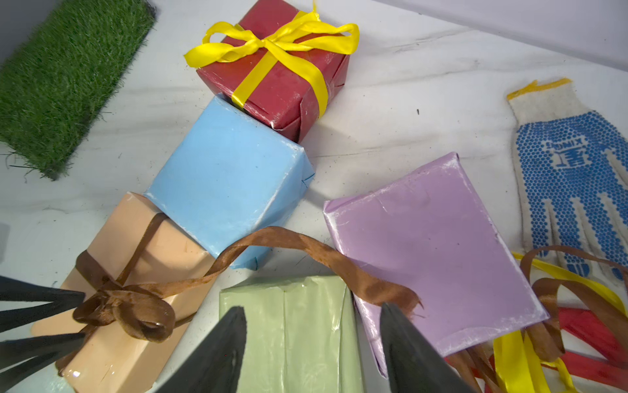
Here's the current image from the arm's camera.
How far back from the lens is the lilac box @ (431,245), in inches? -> approximately 7.3 inches
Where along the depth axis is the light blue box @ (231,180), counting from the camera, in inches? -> approximately 8.9 inches
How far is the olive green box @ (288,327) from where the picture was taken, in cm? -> approximately 19.6 centimeters
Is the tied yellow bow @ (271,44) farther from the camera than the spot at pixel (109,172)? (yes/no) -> no
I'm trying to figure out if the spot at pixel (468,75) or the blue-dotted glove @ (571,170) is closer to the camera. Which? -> the blue-dotted glove @ (571,170)
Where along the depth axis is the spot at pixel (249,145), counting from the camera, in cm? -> approximately 23.2 centimeters
